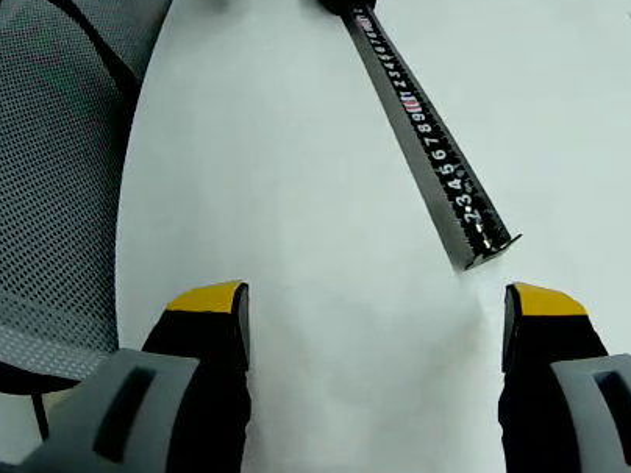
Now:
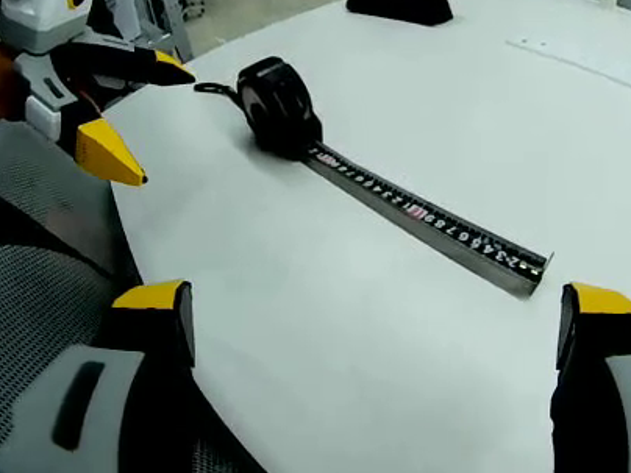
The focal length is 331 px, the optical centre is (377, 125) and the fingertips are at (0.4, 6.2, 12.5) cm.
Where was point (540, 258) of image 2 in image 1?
[503, 232]
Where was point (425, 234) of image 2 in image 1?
[402, 133]
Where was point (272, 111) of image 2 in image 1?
out of view
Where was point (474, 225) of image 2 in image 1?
[458, 150]
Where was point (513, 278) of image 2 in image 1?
[459, 237]
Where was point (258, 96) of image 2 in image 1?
out of view
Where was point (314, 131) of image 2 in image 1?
out of view
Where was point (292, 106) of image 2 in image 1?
out of view
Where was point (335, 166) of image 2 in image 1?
[367, 30]
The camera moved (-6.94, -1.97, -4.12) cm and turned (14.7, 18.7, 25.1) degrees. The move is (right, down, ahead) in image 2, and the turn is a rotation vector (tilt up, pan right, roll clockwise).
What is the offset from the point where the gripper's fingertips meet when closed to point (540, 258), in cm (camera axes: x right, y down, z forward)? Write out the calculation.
In image 1: (503, 232)
Lens distortion: too large to triangulate
Depth by eye ≈ 19.0 cm
Right of the camera ≈ 10.9 cm
Down from the camera ≈ 9.0 cm
Offset = (right, down, depth) - fingertips = (10.9, 9.0, 19.0) - (0.4, 6.2, 12.5) = (10.5, 2.8, 6.5) cm
Between the fingers? no
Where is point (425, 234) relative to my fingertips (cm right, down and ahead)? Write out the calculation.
In image 1: (402, 133)
Lens distortion: small
With the camera's turn undone = (402, 133) rotated by (-14.7, -18.7, -25.1) degrees = (315, 232)
Shift in x = 315 - 425 = -110 px
Pixels from centre = 315 - 377 = -62 px
Depth = (focal length × move right - pixels from centre × move ahead) / shift = (331 × (-6.94) - (-62) × (-4.12)) / (-110) = (-2297.14 - 255.44) / (-110) = -2552.58 / (-110) = 23.2 cm
Right of the camera ≈ 3.5 cm
Down from the camera ≈ 8.1 cm
Offset = (right, down, depth) - fingertips = (3.5, 8.1, 23.2) - (0.4, 6.2, 12.5) = (3.1, 1.9, 10.7) cm
Between the fingers? no
